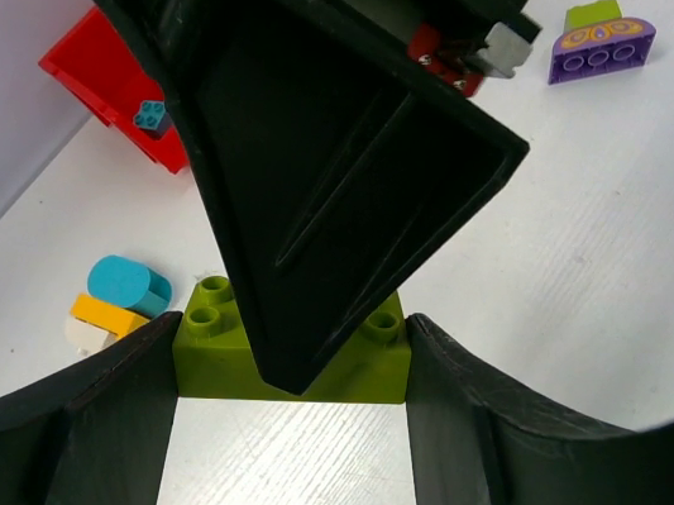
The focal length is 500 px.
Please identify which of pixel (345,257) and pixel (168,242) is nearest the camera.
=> Of pixel (345,257) and pixel (168,242), nearest the camera position is pixel (345,257).
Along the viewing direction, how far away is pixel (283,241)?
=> The scene depth at pixel (283,241) is 10.1 centimetres.
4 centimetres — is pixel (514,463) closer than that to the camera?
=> No
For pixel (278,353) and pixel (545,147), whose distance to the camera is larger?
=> Measured from the camera, the farther of pixel (278,353) and pixel (545,147) is pixel (545,147).
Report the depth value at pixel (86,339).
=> Seen from the camera, pixel (86,339) lies at a depth of 36.5 centimetres.
